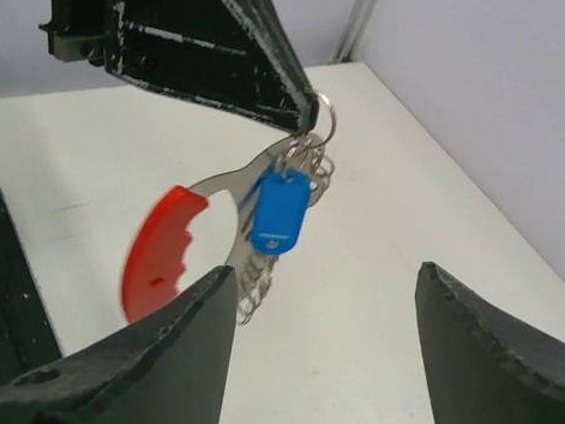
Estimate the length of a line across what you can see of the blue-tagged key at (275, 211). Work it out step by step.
Real size ≈ 2.0 cm
Opposite edges: (255, 207), (303, 217)
Size in pixels = √((303 − 255)² + (217 − 207)²) = 49 px
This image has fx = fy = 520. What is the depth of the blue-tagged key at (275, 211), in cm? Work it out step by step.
Depth = focal length × real size ÷ size in pixels = 520 × 2.0 ÷ 49 = 21.2 cm
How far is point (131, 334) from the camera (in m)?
0.092
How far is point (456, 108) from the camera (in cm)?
91.2
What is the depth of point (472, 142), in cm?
90.6
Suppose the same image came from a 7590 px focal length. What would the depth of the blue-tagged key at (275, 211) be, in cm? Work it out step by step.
Depth = focal length × real size ÷ size in pixels = 7590 × 2.0 ÷ 49 = 309.8 cm
